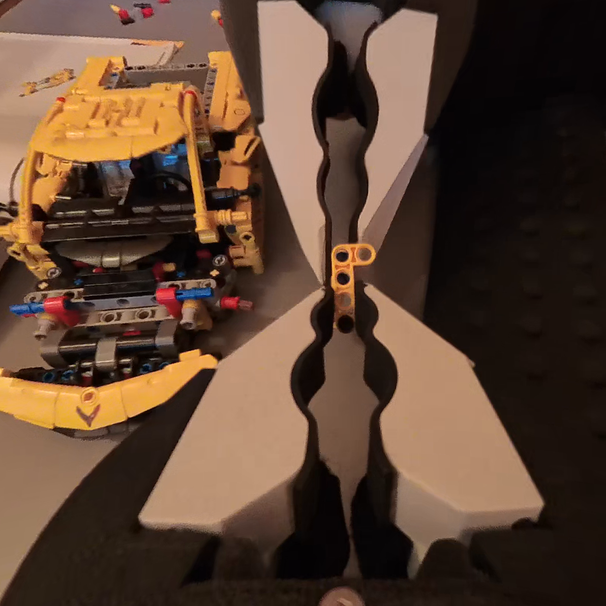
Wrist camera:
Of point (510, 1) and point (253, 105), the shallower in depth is point (253, 105).
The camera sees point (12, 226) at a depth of 21 cm.
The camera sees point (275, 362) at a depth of 10 cm.
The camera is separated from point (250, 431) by 8 cm.
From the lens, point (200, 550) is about 6 cm away.
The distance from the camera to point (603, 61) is 24 cm.
